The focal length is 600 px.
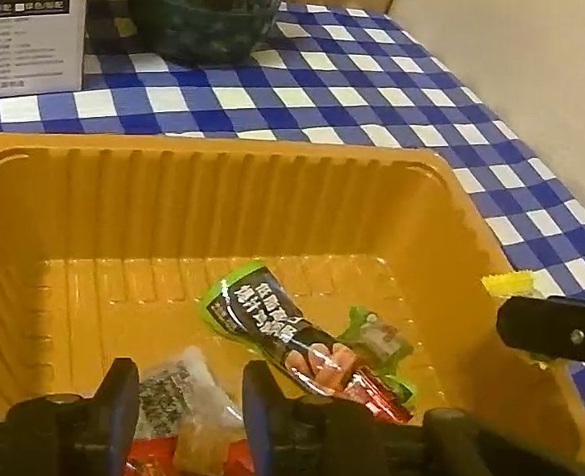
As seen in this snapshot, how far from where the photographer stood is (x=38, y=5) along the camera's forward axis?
34.3cm

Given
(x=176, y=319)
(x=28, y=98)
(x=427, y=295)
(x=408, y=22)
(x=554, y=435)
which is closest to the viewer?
(x=554, y=435)

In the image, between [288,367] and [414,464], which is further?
[288,367]

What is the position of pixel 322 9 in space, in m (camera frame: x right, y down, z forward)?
(0.039, -0.250, 0.629)

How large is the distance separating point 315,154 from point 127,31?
25.5cm

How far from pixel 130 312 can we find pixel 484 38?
47.1 cm

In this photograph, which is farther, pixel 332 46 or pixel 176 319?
pixel 332 46

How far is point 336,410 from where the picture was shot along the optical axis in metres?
0.100

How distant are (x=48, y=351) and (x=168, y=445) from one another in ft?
0.277

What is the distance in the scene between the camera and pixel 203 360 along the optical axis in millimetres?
266

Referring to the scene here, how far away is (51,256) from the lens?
0.988 ft

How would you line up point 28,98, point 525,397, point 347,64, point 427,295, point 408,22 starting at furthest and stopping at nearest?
point 408,22 > point 347,64 > point 28,98 > point 427,295 > point 525,397

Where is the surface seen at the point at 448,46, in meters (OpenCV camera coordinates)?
(0.177, -0.207, 0.626)

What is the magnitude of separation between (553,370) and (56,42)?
362 millimetres

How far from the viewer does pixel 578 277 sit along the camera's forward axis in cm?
43.9

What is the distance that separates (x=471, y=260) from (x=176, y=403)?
176 mm

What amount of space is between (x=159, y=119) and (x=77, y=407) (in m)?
0.341

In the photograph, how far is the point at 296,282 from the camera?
0.345 m

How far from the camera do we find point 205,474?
0.749 feet

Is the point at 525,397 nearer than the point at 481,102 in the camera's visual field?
Yes

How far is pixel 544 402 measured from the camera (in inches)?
10.48

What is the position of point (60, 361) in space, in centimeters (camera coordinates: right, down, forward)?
(-10.8, 5.9, 26.5)

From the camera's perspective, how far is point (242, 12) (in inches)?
17.24
